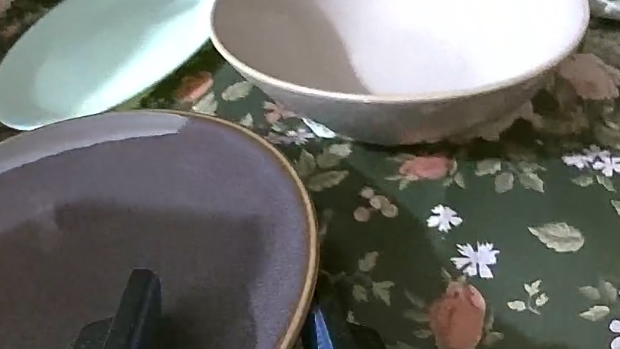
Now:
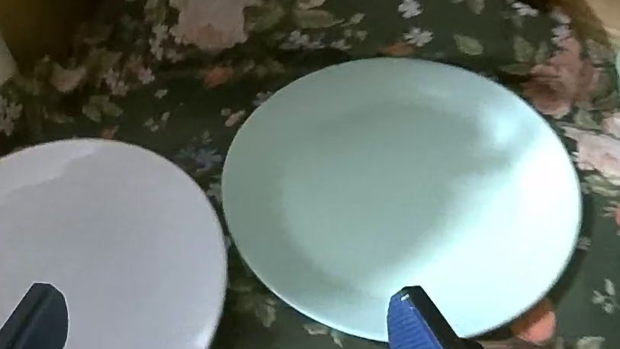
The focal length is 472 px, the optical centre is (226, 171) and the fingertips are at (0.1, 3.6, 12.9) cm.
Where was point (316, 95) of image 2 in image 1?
[62, 16]
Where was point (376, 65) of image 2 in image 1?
out of view
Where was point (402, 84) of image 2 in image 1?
out of view
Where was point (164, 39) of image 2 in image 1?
out of view
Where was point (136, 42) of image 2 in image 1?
out of view
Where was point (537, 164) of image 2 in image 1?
out of view
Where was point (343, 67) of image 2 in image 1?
out of view
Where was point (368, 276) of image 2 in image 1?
[78, 102]
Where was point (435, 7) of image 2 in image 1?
out of view
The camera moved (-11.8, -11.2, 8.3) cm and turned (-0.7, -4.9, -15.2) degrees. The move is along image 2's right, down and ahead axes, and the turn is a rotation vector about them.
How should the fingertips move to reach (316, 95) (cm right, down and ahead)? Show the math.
In image 1: (62, 16)
Lens distortion: too large to triangulate
Depth by eye ≈ 27.9 cm
Right of the camera = (x - centre x) * depth / focal length = (316 - 226) * 27.9 / 472 = 5.3 cm
Down from the camera = (y - centre y) * depth / focal length = (95 - 171) * 27.9 / 472 = -4.5 cm
From the fingertips = (right, down, depth) - fingertips = (5.3, -4.5, 27.9) - (0.1, 3.6, 12.9) = (5.2, -8.1, 15.0) cm
Is that point where the fingertips would close? no
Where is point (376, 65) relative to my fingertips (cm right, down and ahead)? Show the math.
In image 1: out of view, so can't triangulate
Depth by eye ≈ 28.0 cm
Right of the camera ≈ 9.4 cm
Down from the camera ≈ -6.7 cm
From the fingertips = (right, down, depth) - fingertips = (9.4, -6.7, 28.0) - (0.1, 3.6, 12.9) = (9.3, -10.3, 15.1) cm
Is that point where the fingertips would close? no
